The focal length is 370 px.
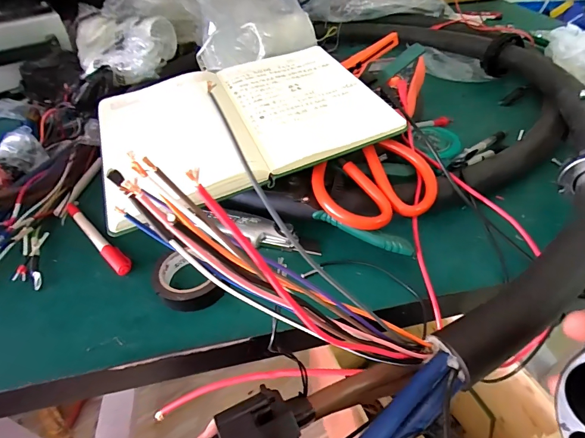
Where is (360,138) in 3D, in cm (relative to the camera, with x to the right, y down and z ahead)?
(6.5, -7.8, 35.8)

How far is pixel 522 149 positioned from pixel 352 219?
0.225 m

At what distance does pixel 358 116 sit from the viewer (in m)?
0.374

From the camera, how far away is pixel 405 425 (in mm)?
176

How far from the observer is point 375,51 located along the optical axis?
0.590m

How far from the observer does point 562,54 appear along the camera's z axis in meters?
0.521

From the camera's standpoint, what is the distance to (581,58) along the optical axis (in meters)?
0.499

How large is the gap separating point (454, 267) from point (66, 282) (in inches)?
14.20

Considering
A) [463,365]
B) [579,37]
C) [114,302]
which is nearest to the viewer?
[463,365]

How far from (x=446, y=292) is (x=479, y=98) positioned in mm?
365

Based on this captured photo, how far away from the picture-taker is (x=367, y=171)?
1.197 ft

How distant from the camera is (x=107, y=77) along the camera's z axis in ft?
1.785

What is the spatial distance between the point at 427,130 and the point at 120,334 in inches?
14.90

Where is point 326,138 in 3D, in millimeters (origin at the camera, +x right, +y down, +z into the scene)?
(33, -78, 359)

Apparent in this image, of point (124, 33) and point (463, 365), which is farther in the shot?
point (124, 33)

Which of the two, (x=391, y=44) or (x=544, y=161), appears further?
(x=391, y=44)

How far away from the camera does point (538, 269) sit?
23.7cm

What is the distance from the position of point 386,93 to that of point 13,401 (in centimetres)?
43.1

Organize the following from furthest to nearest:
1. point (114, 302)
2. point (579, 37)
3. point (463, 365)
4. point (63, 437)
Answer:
point (63, 437), point (579, 37), point (114, 302), point (463, 365)

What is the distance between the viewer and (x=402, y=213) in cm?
33.7

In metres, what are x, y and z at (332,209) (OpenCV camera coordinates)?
(0.036, -0.009, 0.334)

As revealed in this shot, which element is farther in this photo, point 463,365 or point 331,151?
point 331,151

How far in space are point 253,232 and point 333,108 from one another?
157mm
